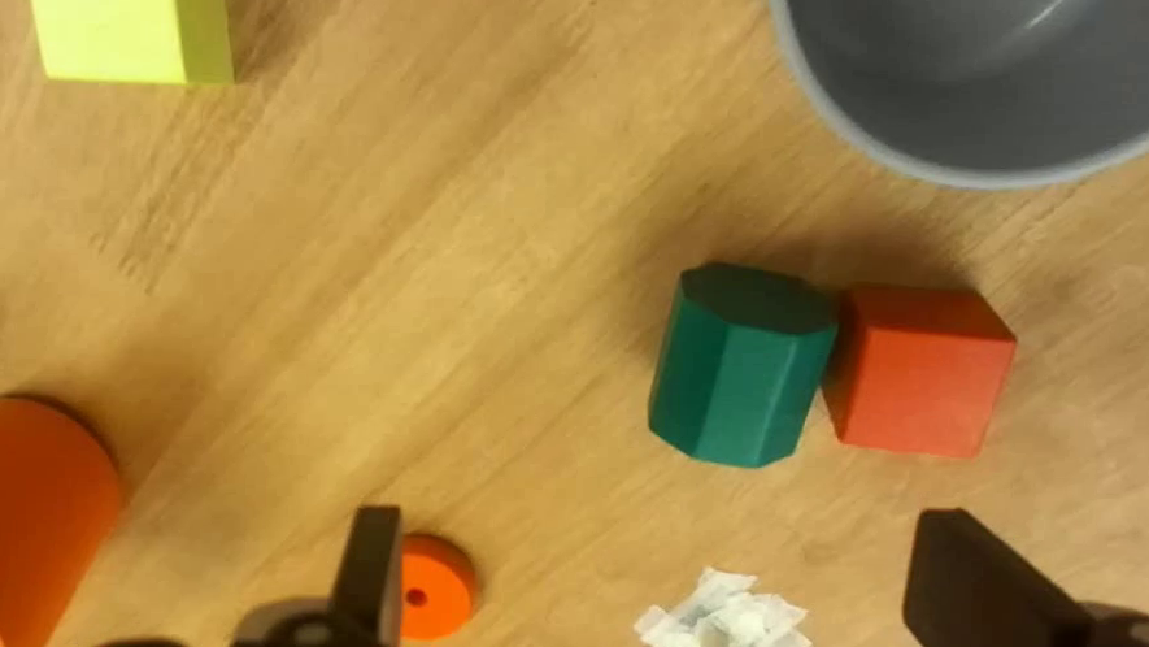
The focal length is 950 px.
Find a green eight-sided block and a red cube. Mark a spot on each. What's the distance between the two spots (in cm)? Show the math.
Green eight-sided block: at (744, 368), depth ≈ 21.7 cm
Red cube: at (921, 389), depth ≈ 22.1 cm
Offset in the image plane ≈ 4.2 cm
Depth offset = 22.1 − 21.7 = 0.4 cm
Straight-line distance = √(offset in the image plane² + depth offset²) = √(4.2² + 0.4²) = 4.2 cm
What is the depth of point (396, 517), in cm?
15.1
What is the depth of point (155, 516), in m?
0.317
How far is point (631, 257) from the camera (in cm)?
24.8
